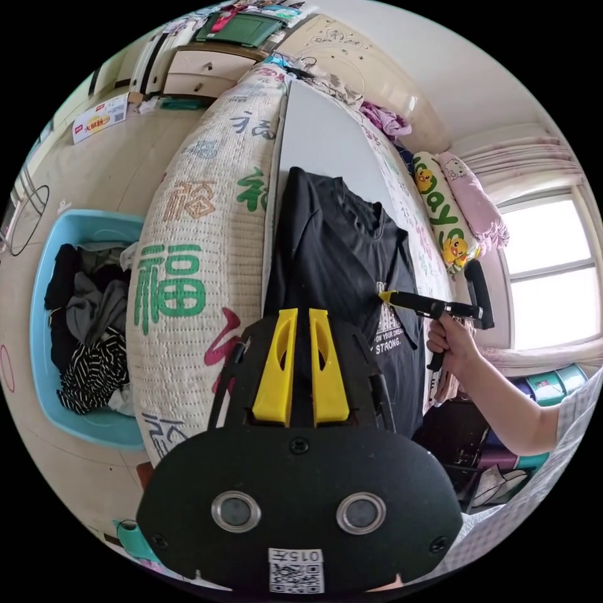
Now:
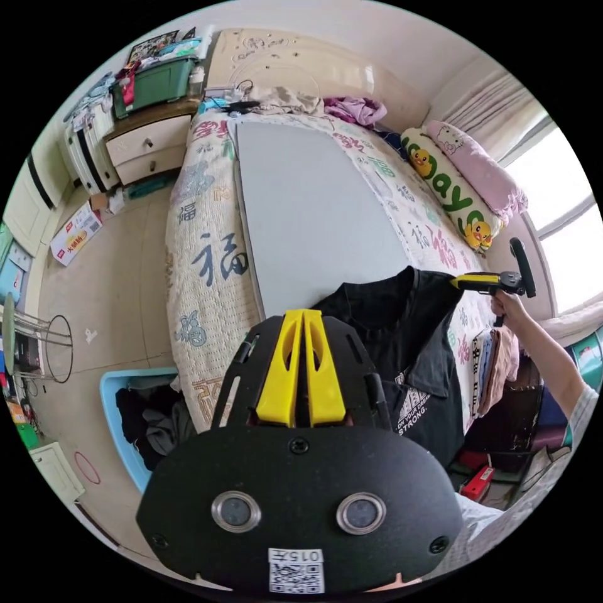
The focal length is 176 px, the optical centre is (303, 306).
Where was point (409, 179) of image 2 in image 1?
[409, 185]
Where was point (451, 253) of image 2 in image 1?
[429, 248]
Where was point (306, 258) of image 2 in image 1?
[321, 156]
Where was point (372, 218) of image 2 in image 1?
[374, 176]
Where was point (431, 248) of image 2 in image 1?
[414, 230]
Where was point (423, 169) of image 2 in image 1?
[423, 185]
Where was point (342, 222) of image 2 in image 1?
[352, 161]
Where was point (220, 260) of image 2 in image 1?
[254, 127]
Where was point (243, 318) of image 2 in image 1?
[257, 159]
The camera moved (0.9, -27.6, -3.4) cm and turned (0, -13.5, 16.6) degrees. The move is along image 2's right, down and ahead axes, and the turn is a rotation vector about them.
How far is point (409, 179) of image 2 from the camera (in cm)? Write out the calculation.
Match in image 1: (409, 185)
Lens distortion: too large to triangulate
Estimated depth ≈ 77.7 cm
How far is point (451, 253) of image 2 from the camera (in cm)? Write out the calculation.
Match in image 1: (429, 248)
Lens distortion: too large to triangulate
Estimated depth ≈ 67.0 cm
